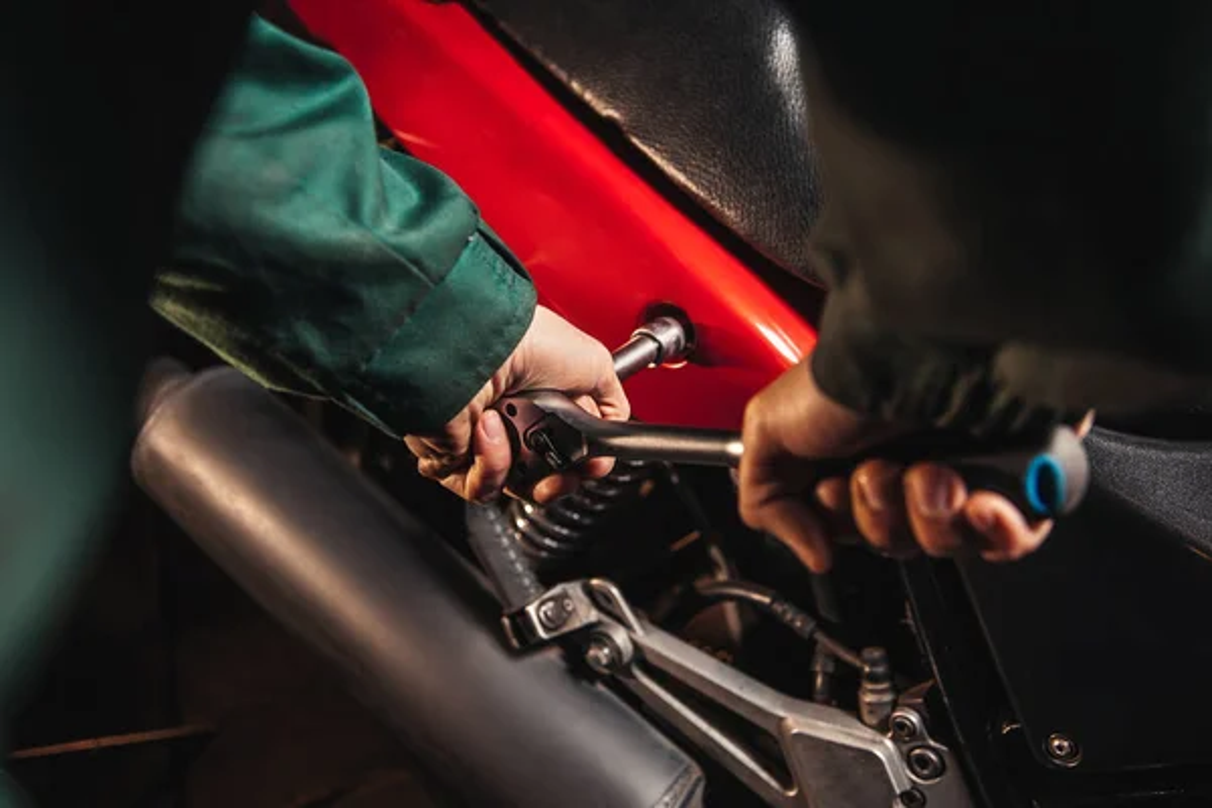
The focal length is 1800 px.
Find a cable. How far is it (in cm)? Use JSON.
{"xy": [780, 615], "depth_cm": 104.9}
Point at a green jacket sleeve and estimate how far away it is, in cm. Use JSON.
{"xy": [334, 249], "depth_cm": 74.4}
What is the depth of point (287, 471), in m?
1.137
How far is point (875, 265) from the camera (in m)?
0.590
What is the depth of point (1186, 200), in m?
0.547
